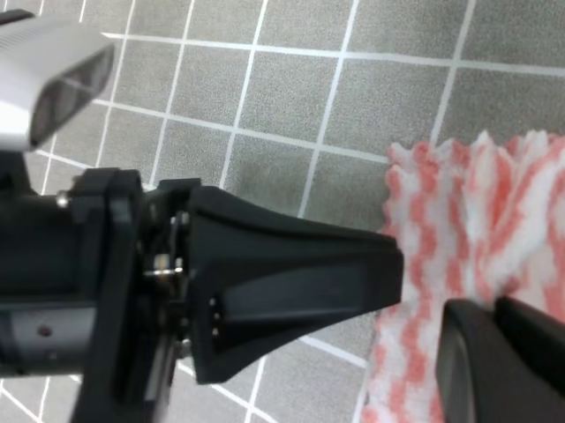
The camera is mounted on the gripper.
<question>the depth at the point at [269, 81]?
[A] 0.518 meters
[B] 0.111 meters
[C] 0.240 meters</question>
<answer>[C] 0.240 meters</answer>
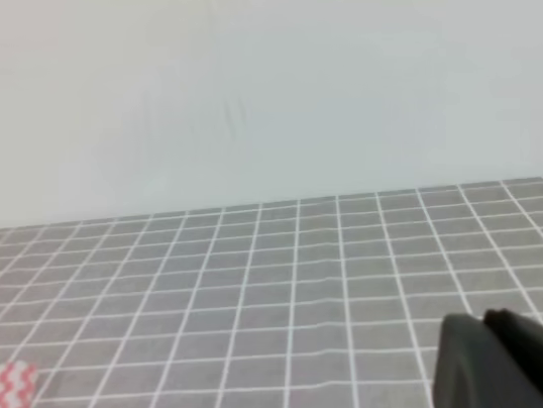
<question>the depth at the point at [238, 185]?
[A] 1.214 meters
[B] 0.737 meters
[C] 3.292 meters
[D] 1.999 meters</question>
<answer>[B] 0.737 meters</answer>
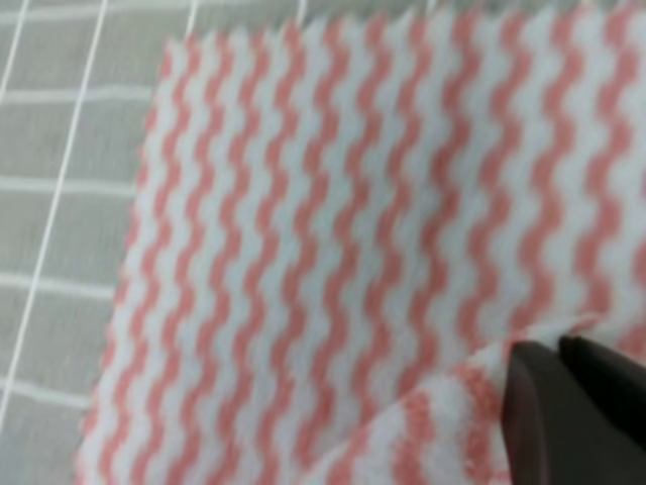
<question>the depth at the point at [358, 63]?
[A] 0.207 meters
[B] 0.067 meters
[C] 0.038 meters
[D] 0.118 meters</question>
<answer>[A] 0.207 meters</answer>
